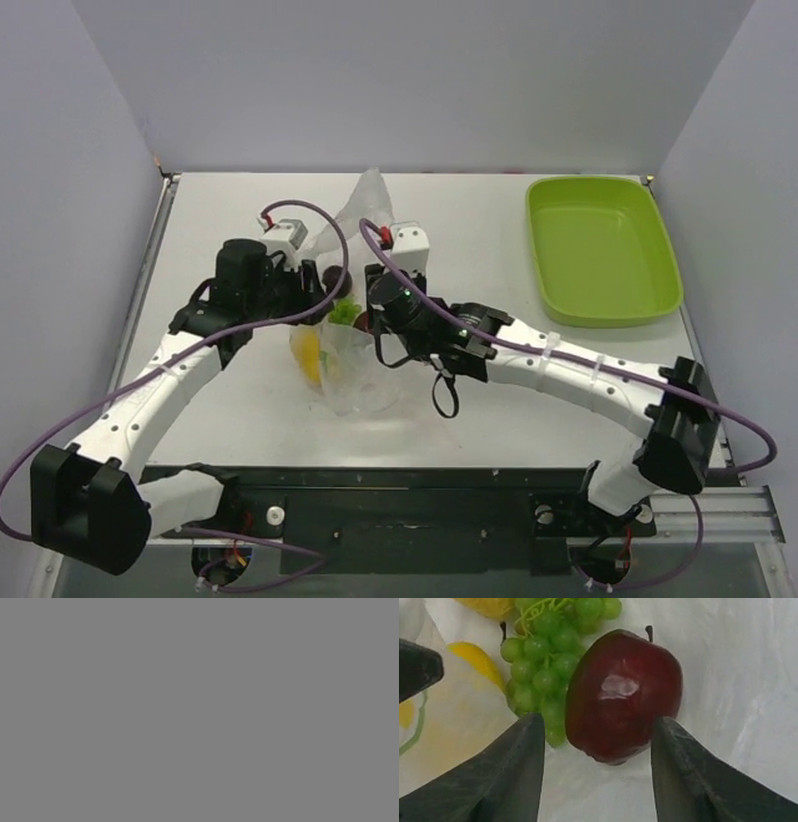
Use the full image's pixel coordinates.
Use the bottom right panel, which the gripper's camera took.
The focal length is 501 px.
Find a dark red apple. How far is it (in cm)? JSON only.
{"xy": [624, 691], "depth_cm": 30.1}
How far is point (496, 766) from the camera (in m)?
0.100
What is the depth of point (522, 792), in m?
0.110
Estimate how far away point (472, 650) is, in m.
0.366
